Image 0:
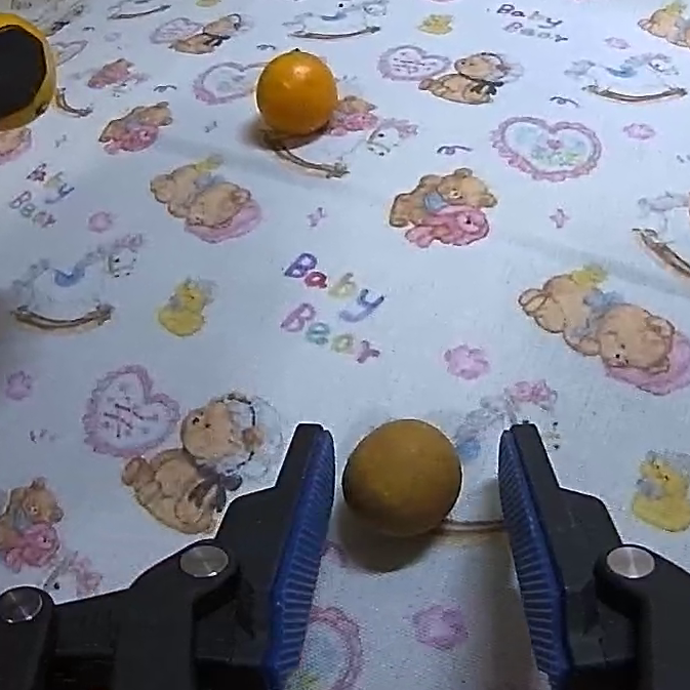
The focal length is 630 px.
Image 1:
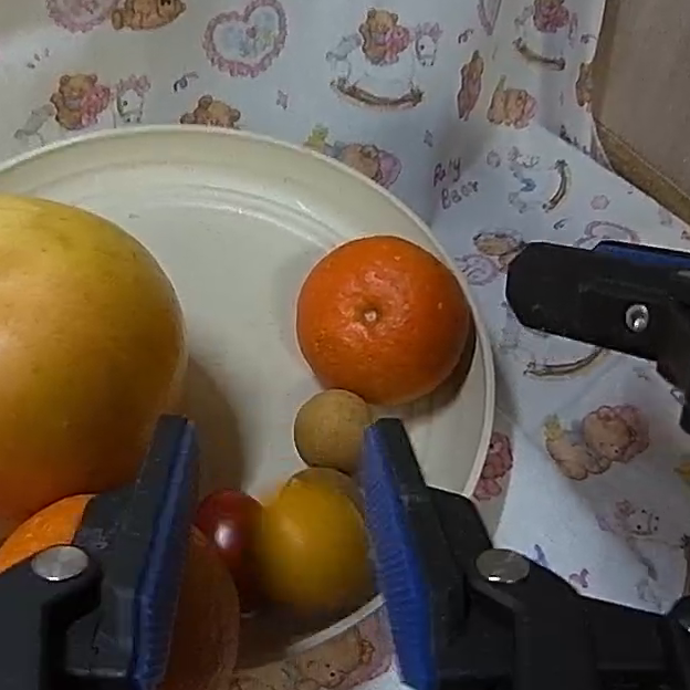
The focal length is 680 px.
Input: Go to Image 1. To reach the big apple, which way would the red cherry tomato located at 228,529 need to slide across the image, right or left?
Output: Left
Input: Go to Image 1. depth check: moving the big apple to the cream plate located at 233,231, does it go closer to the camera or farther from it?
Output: Farther
